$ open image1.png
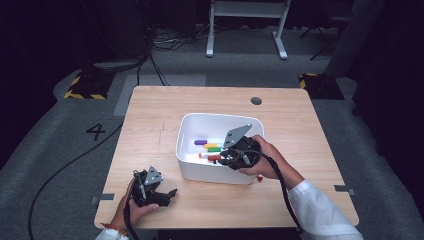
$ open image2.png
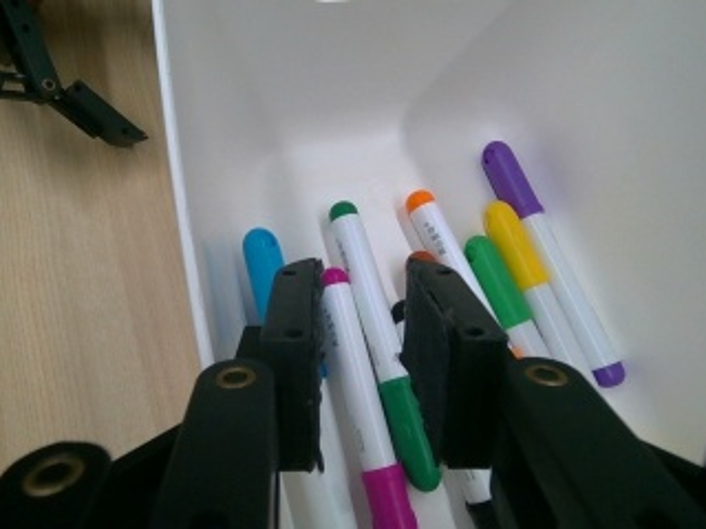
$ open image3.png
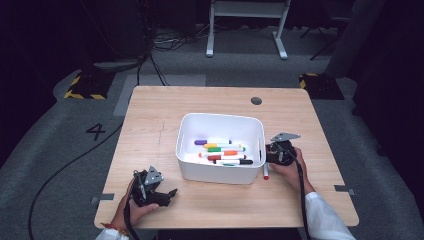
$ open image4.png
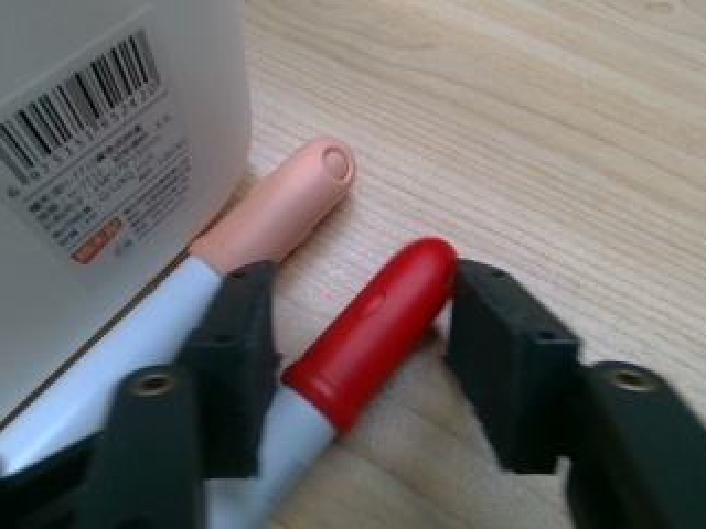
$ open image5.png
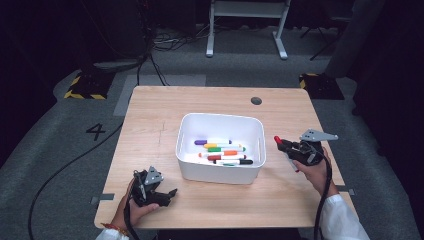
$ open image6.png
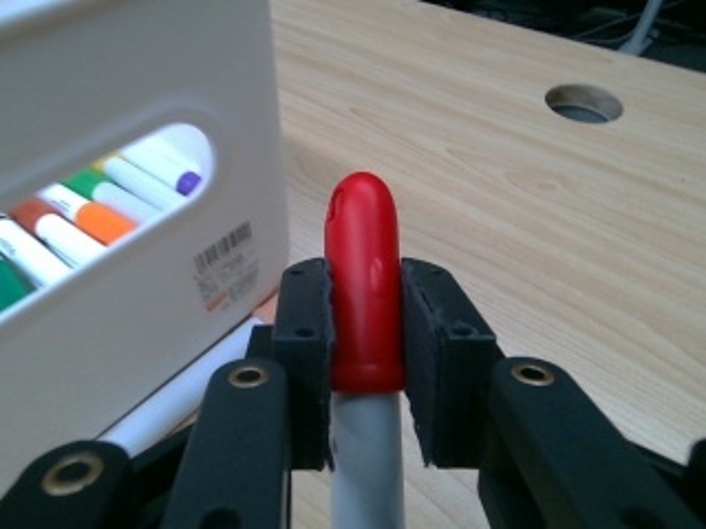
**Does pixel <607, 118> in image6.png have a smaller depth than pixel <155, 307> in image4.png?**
No.

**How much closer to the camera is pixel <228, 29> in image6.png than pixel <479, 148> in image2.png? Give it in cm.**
14.8

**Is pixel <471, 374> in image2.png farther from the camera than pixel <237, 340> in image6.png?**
No.

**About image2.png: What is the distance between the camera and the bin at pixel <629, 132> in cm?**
20.9

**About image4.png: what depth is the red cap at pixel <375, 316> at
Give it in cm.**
8.7

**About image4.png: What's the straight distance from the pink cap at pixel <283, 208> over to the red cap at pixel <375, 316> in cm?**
3.5

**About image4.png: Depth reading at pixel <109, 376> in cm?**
8.9

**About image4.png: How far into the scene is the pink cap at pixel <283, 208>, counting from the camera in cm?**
10.7

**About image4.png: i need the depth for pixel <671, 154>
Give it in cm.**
14.1

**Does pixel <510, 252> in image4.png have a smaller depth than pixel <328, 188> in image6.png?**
Yes.

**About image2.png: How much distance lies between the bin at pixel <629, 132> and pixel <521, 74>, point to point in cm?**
5.8

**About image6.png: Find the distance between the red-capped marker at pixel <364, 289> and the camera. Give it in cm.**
9.6

